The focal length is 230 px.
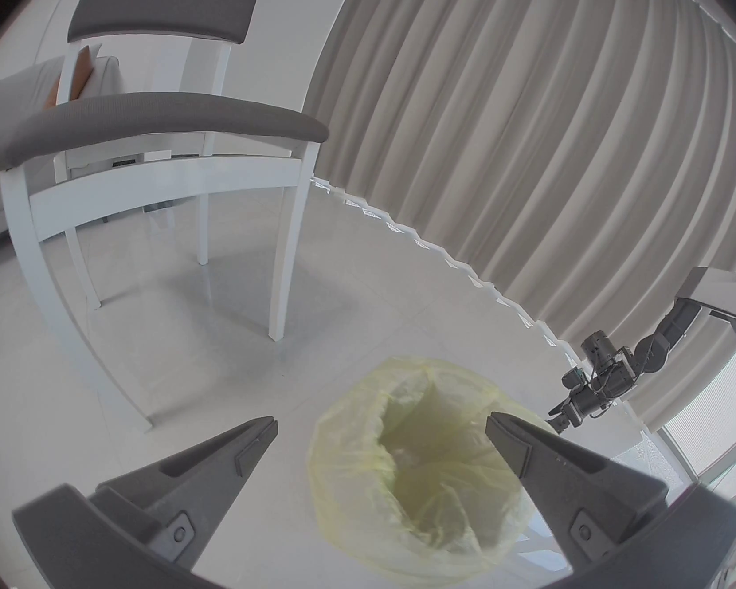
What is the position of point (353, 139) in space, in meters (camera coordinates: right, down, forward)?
(-0.113, -1.118, 1.481)

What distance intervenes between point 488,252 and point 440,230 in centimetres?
31.6

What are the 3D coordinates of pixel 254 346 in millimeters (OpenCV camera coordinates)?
(-264, 119, 494)

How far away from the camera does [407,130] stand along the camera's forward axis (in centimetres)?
123.8

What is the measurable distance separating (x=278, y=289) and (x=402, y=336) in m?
0.400

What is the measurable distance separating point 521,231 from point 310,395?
1.206 meters

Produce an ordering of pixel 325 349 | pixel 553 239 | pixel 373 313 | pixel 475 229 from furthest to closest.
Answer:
pixel 475 229 > pixel 553 239 > pixel 373 313 > pixel 325 349

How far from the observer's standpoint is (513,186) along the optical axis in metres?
1.005

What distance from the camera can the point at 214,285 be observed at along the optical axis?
22.91 inches

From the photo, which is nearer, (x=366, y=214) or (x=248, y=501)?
(x=248, y=501)

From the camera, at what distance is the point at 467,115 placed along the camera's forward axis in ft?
3.362

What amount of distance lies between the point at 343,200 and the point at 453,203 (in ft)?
2.525

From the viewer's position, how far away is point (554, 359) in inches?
36.86

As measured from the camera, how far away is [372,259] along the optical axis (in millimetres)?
1020

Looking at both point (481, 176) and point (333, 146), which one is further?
point (333, 146)

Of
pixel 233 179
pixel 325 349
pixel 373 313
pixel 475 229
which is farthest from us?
pixel 475 229

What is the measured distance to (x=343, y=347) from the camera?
585mm

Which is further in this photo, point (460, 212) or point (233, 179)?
point (460, 212)

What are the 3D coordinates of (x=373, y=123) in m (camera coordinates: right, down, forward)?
(0.030, -1.140, 1.325)

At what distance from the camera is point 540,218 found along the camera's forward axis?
952 mm

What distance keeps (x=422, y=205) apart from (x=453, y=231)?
0.262m

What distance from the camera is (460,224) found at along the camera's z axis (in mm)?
1246

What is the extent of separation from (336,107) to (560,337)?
2.126 metres
